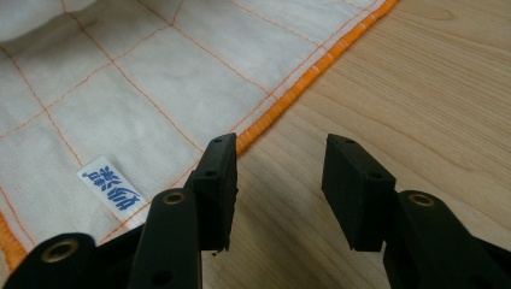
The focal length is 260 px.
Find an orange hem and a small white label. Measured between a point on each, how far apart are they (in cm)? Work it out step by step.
Orange hem: at (301, 81), depth ≈ 14.5 cm
Small white label: at (112, 188), depth ≈ 12.3 cm
Offset in the image plane ≈ 10.9 cm
Depth offset = 14.5 − 12.3 = 2.2 cm
Straight-line distance = √(offset in the image plane² + depth offset²) = √(10.9² + 2.2²) = 11.1 cm
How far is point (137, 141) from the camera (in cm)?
13.4
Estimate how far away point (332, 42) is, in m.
0.158
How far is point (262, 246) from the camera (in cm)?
10.8
